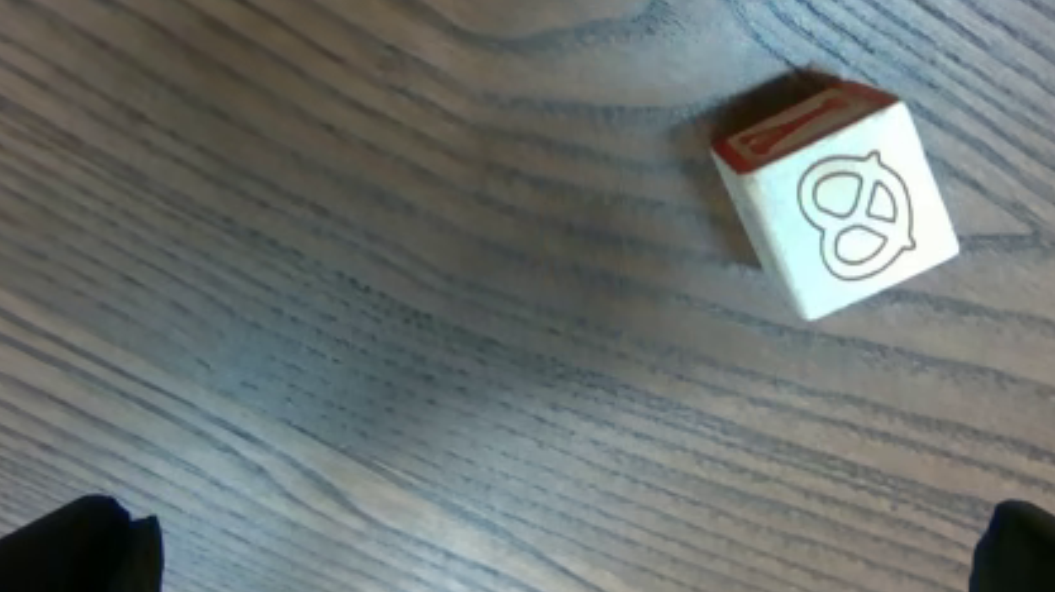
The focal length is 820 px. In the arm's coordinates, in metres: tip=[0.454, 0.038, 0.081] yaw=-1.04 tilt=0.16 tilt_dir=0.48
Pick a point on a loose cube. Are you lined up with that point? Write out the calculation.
Loose cube: at (833, 203)
Where the gripper would land: (531, 297)
Offset right in the picture ≈ 0.051 m
Offset up in the picture ≈ 0.028 m
Picture right, in the arm's axes = (cos(yaw), sin(yaw)) = (cos(-1.04), sin(-1.04)) = (0.506, -0.862)
Picture up, in the arm's axes = (-sin(yaw), cos(yaw)) = (0.862, 0.506)
Move = offset right · picture right + offset up · picture up = 0.051 · (0.506, -0.862) + 0.028 · (0.862, 0.506) = (0.050, -0.030) m
Goal = tip + move = (0.454, 0.038) + (0.050, -0.030) = (0.504, 0.008) m
Length of the move = √(0.050² + (-0.030)²) = 0.058 m
Lined up (within 0.02 m)? 0.058 ≥ 0.02, so no
